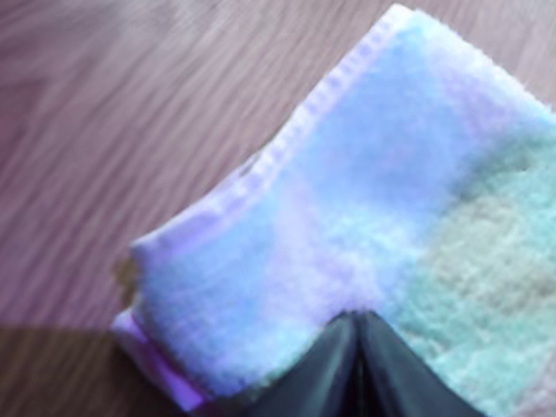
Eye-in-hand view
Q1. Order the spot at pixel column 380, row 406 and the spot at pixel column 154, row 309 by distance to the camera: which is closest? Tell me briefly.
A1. Closer: the spot at pixel column 380, row 406

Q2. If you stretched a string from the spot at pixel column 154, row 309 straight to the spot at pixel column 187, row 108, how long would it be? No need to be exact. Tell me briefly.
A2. approx 0.06 m

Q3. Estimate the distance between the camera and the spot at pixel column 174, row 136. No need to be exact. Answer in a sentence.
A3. I'd estimate 0.15 m.

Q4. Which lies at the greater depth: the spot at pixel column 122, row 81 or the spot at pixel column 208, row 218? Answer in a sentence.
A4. It's the spot at pixel column 122, row 81.

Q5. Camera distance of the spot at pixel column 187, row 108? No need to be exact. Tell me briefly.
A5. Looks like 0.16 m.

